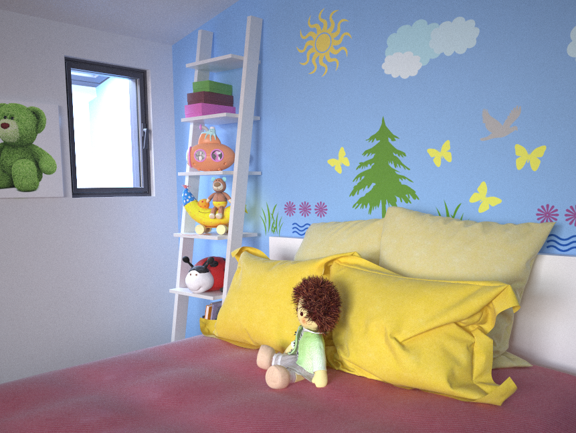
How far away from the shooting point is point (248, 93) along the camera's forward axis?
2.88 meters

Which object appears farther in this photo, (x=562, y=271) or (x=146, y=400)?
(x=562, y=271)

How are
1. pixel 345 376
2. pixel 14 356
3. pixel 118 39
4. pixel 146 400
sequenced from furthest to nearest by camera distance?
pixel 118 39 → pixel 14 356 → pixel 345 376 → pixel 146 400

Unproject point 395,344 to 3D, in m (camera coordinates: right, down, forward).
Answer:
(0.30, 0.36, 1.63)

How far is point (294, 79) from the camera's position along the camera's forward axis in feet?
9.31

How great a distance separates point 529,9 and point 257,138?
54.6 inches

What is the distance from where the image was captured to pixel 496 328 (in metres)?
1.87

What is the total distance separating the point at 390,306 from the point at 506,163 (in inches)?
32.1

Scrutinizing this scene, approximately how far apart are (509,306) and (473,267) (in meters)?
0.34

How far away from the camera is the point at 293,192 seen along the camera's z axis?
9.42ft

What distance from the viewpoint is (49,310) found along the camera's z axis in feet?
9.57

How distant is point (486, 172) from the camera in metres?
2.22

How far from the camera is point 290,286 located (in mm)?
2029

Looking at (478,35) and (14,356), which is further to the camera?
(14,356)

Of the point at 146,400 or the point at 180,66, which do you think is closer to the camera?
the point at 146,400

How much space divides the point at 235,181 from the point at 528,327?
147cm

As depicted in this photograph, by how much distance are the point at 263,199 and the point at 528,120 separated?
4.43 feet

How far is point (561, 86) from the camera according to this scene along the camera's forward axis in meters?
2.03

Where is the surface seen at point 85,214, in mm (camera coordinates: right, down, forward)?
(-1037, -10, 3056)

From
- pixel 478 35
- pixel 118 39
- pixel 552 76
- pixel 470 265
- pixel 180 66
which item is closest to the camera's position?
pixel 470 265

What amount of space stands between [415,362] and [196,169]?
184 centimetres

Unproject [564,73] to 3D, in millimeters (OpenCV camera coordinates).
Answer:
(932, -480, 2026)

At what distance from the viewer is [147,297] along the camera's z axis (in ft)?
11.0
